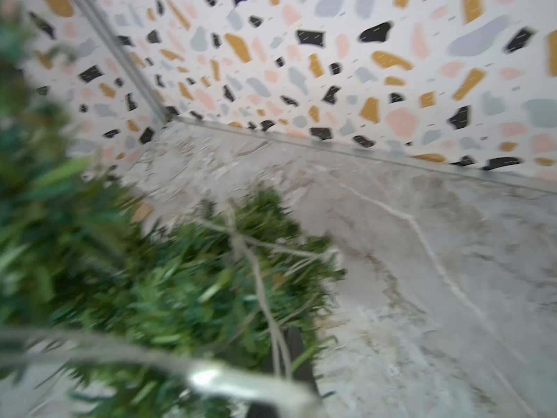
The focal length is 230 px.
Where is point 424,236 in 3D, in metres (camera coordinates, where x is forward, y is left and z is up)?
(0.382, -0.245, -0.043)

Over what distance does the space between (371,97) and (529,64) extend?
21.0 cm

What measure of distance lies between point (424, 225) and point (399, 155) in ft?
0.55

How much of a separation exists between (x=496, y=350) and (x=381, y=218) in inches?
8.60

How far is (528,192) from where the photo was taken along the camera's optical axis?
37.9 centimetres

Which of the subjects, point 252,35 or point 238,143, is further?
point 238,143

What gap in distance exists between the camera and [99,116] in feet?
2.08

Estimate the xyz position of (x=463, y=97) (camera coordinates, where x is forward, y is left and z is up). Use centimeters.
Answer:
(36.5, -29.9, 16.8)

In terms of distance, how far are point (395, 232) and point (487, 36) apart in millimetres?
281

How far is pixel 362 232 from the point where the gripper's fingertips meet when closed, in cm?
34.7

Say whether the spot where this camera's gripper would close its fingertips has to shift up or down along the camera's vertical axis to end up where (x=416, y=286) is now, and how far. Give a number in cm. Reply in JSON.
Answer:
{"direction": "down", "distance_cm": 5.9}

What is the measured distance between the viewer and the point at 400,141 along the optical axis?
0.48 meters

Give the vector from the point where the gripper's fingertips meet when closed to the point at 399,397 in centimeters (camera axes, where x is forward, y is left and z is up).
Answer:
(19.5, -14.9, -17.2)

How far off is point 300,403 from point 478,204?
474mm

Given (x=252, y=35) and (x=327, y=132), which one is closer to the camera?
(x=252, y=35)

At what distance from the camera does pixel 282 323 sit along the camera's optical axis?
0.12m

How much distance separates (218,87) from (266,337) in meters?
0.61

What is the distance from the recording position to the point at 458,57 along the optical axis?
13.04 inches

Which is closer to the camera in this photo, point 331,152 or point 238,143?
point 331,152

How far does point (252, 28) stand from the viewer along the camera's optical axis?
17.21 inches

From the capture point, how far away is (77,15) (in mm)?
545

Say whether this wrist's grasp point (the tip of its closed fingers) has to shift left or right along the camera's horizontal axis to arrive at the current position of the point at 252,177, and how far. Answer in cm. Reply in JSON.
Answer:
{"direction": "left", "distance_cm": 6.2}

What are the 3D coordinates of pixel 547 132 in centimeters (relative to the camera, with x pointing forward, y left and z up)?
(34.8, -41.9, 11.1)

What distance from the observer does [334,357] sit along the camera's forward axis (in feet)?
1.08

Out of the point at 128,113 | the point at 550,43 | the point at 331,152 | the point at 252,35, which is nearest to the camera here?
the point at 550,43

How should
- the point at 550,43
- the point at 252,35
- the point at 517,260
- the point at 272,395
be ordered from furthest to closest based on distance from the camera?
1. the point at 252,35
2. the point at 517,260
3. the point at 550,43
4. the point at 272,395

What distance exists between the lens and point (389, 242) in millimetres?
391
